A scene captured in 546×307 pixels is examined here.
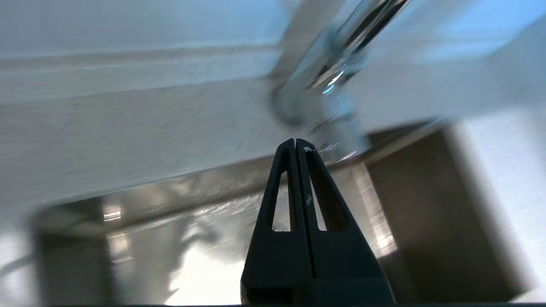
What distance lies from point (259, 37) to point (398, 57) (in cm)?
25.2

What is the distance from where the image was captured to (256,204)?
51.4 cm

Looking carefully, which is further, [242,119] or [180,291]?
[180,291]

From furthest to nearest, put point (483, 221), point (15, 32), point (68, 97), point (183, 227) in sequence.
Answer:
point (183, 227) > point (483, 221) > point (68, 97) > point (15, 32)

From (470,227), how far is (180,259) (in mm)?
425

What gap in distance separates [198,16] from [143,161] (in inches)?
5.51

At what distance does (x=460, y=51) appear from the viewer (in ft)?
1.56

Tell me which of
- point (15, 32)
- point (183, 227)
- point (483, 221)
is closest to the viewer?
point (15, 32)

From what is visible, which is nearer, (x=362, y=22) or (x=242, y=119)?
(x=362, y=22)

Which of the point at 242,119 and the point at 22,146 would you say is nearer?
the point at 22,146

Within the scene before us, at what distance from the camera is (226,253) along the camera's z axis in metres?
0.47

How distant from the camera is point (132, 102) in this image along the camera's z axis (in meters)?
0.27

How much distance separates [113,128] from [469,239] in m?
0.45

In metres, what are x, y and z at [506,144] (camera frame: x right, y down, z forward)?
(0.372, -0.024, 0.447)

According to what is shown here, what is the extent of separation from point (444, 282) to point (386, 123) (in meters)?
0.25

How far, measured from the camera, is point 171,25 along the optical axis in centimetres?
23.9

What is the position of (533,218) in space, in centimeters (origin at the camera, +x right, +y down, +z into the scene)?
(38.8, 8.9, 41.9)

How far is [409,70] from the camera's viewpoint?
0.43 m

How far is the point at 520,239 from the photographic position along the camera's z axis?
15.65 inches

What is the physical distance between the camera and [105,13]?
0.21 metres

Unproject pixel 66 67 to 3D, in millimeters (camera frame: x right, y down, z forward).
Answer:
(-180, -80, 238)

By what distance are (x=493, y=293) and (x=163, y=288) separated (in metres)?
0.46

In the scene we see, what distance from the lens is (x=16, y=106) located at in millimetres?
235
